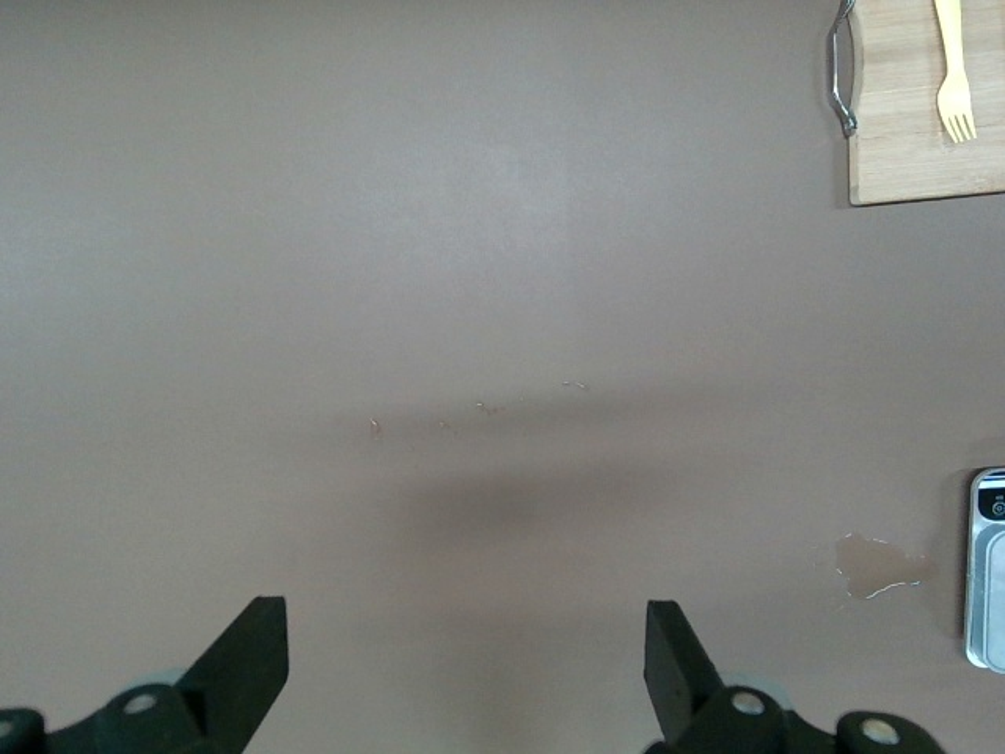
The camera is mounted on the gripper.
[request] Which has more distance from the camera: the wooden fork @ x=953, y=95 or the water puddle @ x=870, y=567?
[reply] water puddle
